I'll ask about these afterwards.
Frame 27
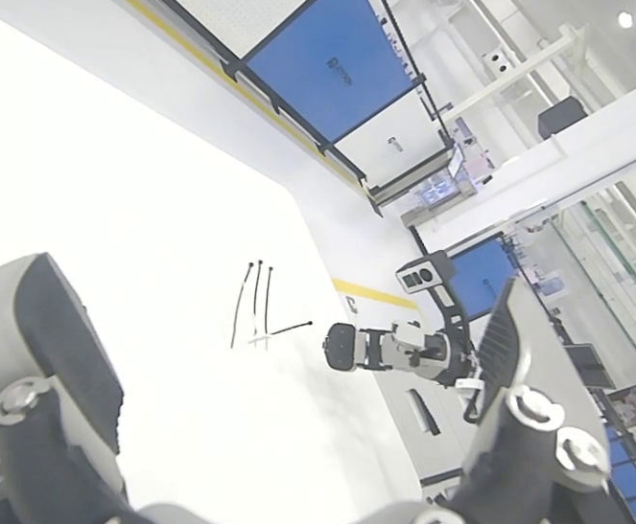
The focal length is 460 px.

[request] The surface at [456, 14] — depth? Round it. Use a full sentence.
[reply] From the lens, the surface at [456, 14] is about 15 feet away.
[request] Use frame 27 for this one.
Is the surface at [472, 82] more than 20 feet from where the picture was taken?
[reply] No.
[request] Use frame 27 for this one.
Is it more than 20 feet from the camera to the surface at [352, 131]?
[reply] No.
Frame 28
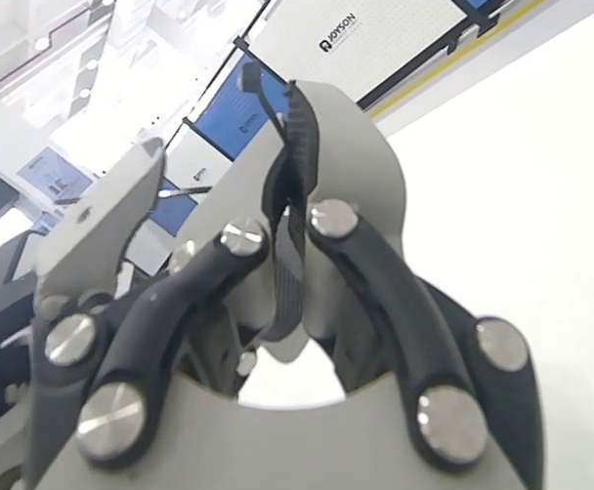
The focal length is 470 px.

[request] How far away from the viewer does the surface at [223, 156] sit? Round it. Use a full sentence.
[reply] Along the camera's viewing axis, the surface at [223, 156] is 13 feet out.
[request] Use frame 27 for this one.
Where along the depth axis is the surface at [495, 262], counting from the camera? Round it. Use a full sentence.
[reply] The distance from the camera to the surface at [495, 262] is 11 feet.
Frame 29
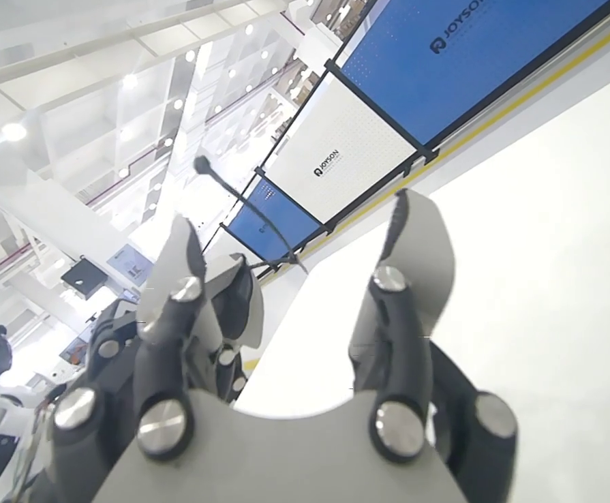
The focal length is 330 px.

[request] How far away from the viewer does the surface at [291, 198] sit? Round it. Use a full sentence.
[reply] In camera coordinates, the surface at [291, 198] has a depth of 10 feet.
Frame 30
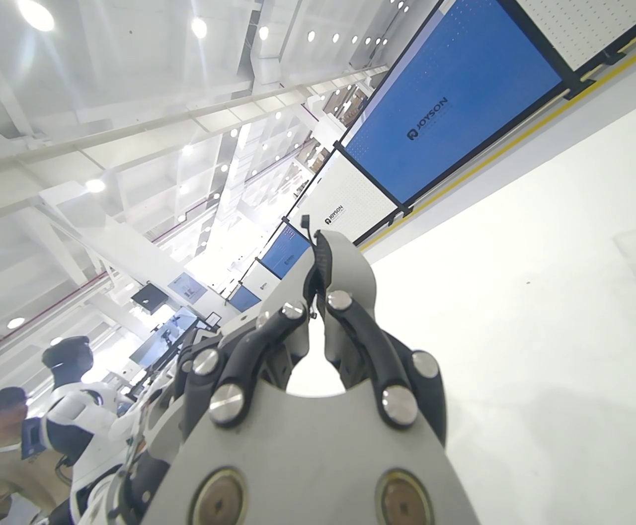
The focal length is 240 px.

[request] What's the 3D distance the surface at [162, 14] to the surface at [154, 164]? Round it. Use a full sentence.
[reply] A straight line from the surface at [162, 14] to the surface at [154, 164] would be 10 feet long.
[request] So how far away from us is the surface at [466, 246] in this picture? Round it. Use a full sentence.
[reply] The surface at [466, 246] sits 1 foot from the camera.
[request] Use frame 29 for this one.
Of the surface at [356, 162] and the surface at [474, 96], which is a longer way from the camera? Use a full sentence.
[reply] Ranking the surface at [356, 162] and the surface at [474, 96] by depth, the farther comes out as the surface at [356, 162].
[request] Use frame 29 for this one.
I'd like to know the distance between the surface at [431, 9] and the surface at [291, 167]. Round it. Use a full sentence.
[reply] The real-world distance between the surface at [431, 9] and the surface at [291, 167] is approximately 5 feet.
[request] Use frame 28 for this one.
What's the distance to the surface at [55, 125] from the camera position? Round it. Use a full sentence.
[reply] In camera coordinates, the surface at [55, 125] has a depth of 26 feet.
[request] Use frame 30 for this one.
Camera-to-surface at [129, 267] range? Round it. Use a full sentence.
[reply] Looking through the camera, the surface at [129, 267] is about 17 feet away.
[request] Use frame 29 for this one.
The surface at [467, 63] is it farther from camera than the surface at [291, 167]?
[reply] No.
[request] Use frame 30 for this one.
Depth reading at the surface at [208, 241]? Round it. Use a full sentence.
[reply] The z-distance from the camera to the surface at [208, 241] is 27 feet.
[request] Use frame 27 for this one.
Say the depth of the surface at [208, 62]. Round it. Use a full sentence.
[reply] From where the picture was taken, the surface at [208, 62] is about 7 feet away.
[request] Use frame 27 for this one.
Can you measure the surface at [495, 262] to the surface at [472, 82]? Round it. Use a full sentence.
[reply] As the crow flies, the surface at [495, 262] to the surface at [472, 82] is 7 feet.
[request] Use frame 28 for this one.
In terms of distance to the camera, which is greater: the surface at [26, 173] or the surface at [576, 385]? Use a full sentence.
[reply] Between the surface at [576, 385] and the surface at [26, 173], the one that lies farther from the camera is the surface at [26, 173].
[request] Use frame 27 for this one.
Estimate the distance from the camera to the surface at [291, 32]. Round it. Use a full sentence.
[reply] The surface at [291, 32] appears at a camera distance of 7 feet.
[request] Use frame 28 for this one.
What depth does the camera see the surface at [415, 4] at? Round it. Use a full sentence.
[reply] The surface at [415, 4] appears at a camera distance of 7 feet.
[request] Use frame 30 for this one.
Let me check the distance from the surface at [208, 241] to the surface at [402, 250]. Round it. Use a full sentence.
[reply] Measured point to point, the surface at [208, 241] and the surface at [402, 250] are 29 feet apart.
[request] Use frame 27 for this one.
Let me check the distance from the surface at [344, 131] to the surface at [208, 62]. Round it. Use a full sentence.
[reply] Between the surface at [344, 131] and the surface at [208, 62], the distance is 3 feet.
